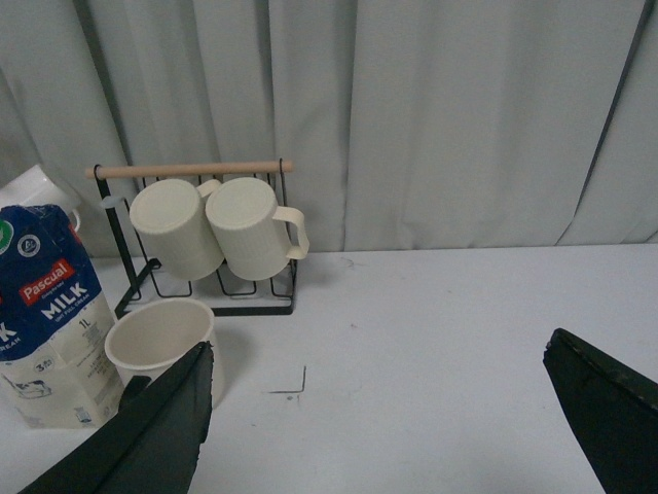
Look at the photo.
Question: Give the pixel coordinates of the milk. If something is missing from the image, reply "can't see it".
Answer: <46, 330>

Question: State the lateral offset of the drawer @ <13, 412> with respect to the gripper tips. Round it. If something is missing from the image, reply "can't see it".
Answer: can't see it

Question: At which pixel can you see any cup, and how far away, in centimeters? If something is missing from the image, reply "can't see it".
Answer: <162, 345>, 42 cm

